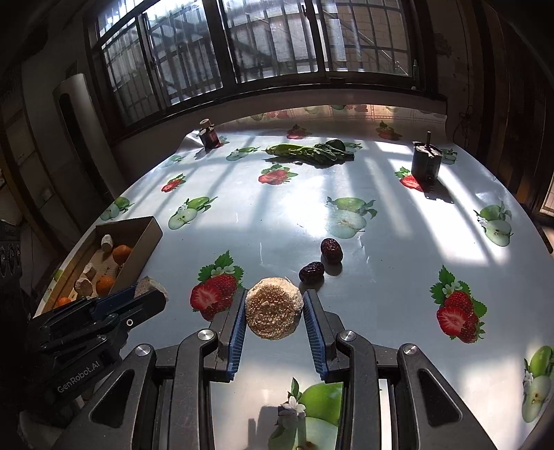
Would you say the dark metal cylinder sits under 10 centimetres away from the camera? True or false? false
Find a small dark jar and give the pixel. (x=209, y=135)
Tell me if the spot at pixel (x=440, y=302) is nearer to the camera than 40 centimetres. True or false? true
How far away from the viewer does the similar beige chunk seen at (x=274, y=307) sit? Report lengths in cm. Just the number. 10.1
